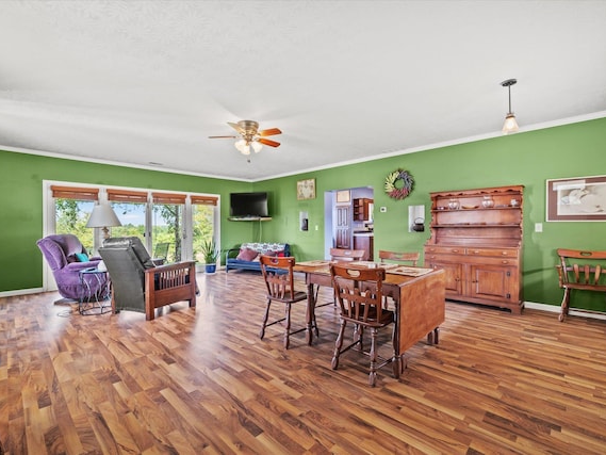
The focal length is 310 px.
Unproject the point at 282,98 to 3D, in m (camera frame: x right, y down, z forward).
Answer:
(-0.22, -1.37, 3.26)

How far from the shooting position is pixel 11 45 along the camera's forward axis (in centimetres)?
224

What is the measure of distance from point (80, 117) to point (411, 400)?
4612mm

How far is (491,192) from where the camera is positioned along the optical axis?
4.52m

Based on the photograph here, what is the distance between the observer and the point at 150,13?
1.93 m

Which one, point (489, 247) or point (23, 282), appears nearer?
point (489, 247)

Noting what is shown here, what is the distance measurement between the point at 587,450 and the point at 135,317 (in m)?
4.35

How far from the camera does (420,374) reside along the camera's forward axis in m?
2.43

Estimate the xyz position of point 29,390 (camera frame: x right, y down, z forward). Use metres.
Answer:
(-1.99, 1.18, 2.19)

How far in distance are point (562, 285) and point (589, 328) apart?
519 millimetres

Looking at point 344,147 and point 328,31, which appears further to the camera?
point 344,147

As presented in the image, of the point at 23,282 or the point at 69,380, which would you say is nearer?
the point at 69,380

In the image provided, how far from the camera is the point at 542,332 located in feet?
11.0

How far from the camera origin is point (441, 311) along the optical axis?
3.05 m

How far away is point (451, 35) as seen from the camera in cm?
223

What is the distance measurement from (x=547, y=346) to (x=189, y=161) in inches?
244

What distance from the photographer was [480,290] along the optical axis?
426 cm

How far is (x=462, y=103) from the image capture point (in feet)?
11.4

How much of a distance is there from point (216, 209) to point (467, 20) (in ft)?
22.0

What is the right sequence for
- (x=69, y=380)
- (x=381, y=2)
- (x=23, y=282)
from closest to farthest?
(x=381, y=2)
(x=69, y=380)
(x=23, y=282)

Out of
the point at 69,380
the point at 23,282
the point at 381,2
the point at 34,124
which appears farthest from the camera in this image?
the point at 23,282

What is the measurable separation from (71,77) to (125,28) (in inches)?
42.8

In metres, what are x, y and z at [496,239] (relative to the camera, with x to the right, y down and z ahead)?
(2.84, 0.17, 4.55)
